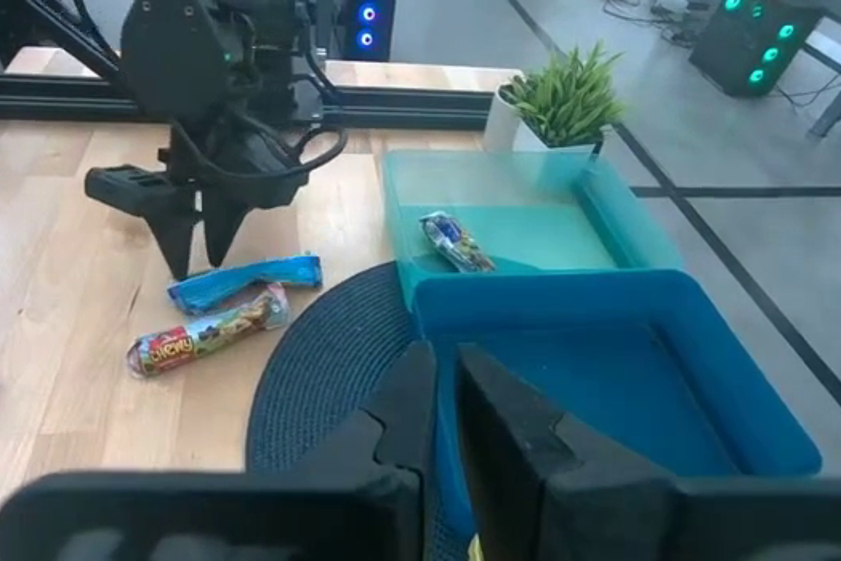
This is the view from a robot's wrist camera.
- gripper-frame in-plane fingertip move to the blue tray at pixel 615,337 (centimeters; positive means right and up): [+20.4, -16.6]
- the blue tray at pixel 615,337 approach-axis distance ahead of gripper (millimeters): 352
